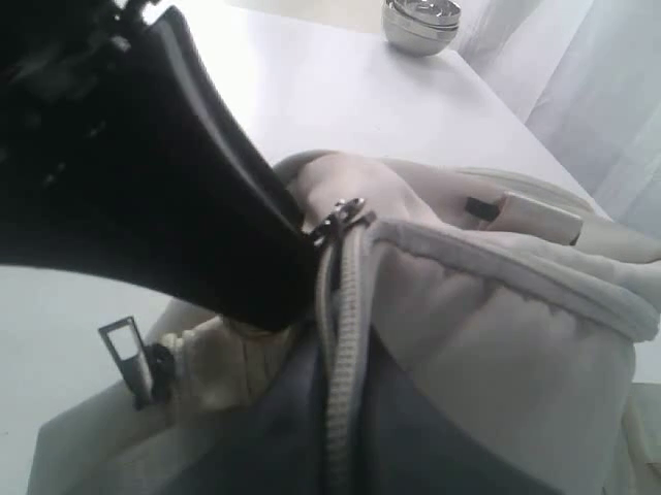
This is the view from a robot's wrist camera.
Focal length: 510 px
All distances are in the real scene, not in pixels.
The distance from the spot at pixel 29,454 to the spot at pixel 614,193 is 82.2 cm.
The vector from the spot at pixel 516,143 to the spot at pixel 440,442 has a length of 83.3 cm.
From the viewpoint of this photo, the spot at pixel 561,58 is 93.1 cm away.
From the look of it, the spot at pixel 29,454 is 28.2 cm from the camera.
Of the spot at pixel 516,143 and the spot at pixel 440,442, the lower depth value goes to the spot at pixel 440,442.
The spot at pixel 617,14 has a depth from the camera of 81.9 cm.
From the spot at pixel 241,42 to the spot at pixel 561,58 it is 57.2 cm.
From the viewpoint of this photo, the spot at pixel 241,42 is 84.2 cm away.
